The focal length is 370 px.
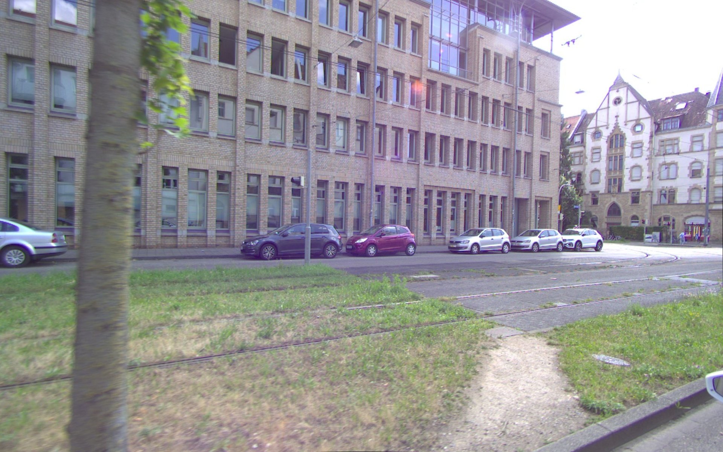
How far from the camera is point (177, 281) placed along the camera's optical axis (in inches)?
312

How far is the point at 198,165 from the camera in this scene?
686 inches

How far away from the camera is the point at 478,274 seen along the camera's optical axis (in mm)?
10593

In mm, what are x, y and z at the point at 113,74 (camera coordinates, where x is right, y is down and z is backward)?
(-1122, -662, -1660)

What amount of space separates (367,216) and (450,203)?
23.3 feet

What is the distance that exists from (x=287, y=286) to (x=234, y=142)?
12.4 meters

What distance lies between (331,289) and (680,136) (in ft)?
218

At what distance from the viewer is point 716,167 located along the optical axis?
164 feet

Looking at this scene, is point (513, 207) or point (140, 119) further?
point (513, 207)

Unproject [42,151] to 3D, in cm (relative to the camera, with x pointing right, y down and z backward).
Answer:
(-1249, -286, -1440)

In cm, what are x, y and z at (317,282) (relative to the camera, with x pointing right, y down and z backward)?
(-103, 115, -822)

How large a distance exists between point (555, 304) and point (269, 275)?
20.6 ft

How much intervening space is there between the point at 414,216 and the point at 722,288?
16951 mm

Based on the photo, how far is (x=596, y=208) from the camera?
61475mm

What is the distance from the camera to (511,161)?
28.0 m

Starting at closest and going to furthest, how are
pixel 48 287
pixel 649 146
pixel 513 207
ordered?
pixel 48 287 < pixel 513 207 < pixel 649 146

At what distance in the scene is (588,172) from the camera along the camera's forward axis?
62558 millimetres

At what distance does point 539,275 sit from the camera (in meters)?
10.8

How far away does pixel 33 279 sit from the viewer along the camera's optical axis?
7601mm

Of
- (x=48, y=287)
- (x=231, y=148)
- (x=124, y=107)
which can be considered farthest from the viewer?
(x=231, y=148)

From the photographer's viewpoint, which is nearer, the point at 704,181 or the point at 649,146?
the point at 704,181

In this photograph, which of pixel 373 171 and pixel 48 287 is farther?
pixel 373 171

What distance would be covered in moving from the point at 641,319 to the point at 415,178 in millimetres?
18537
